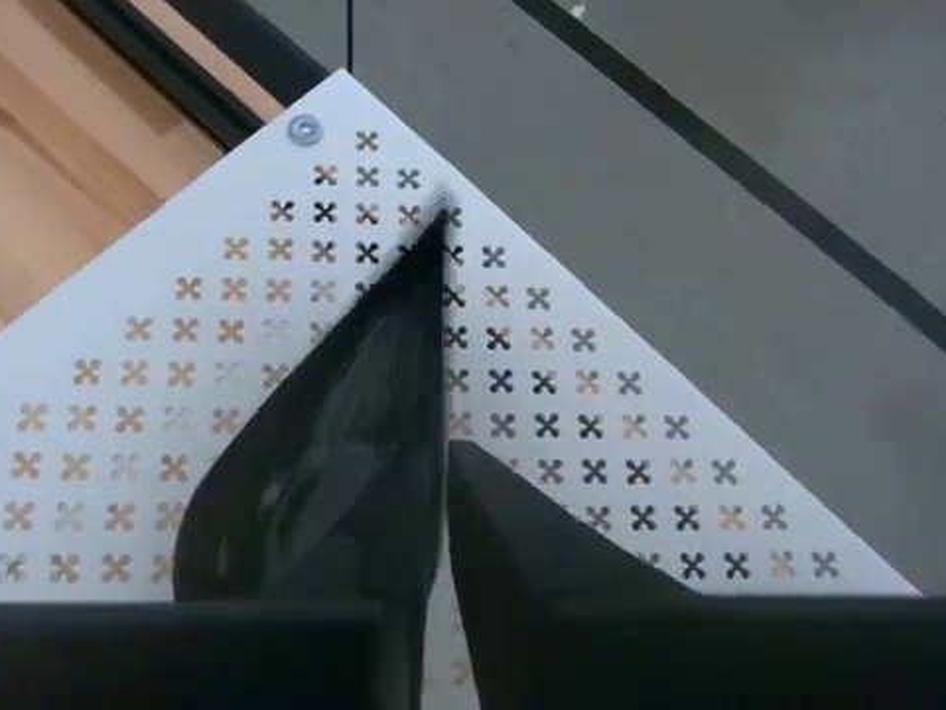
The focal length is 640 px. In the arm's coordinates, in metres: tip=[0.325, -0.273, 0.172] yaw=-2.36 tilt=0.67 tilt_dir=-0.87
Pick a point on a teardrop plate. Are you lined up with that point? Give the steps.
Teardrop plate: at (349, 434)
Spot straight below the gripper: (412, 495)
Error right in the image ≈ -0.015 m
Error up in the image ≈ 0.012 m
Image right, in the arm's axes = (cos(yaw), sin(yaw)) = (cos(-2.36), sin(-2.36)) = (-0.710, -0.704)
Image up, in the arm's axes = (-sin(yaw), cos(yaw)) = (0.704, -0.710)
Move = error right × image right + error up × image up = -0.015 × (-0.710, -0.704) + 0.012 × (0.704, -0.710) = (0.019, 0.002) m
New position = tip + move = (0.325, -0.273) + (0.019, 0.002) = (0.344, -0.271) m
Length of the move = √(0.019² + 0.002²) = 0.019 m
Lined up (within 0.02 m)? 0.019 < 0.02, so yes
